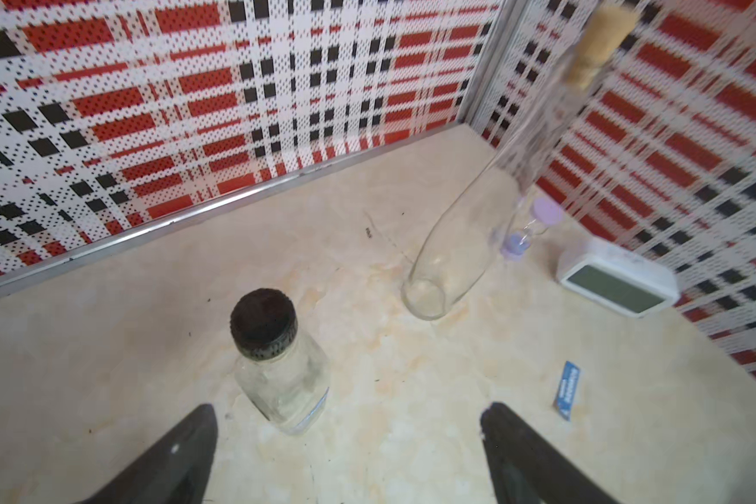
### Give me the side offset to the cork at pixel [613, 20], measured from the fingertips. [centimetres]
right: 14.3

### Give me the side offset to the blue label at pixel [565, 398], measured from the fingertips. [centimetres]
right: 28.9

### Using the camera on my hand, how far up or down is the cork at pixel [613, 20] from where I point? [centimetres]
up: 12.3

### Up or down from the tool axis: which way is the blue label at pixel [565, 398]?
down

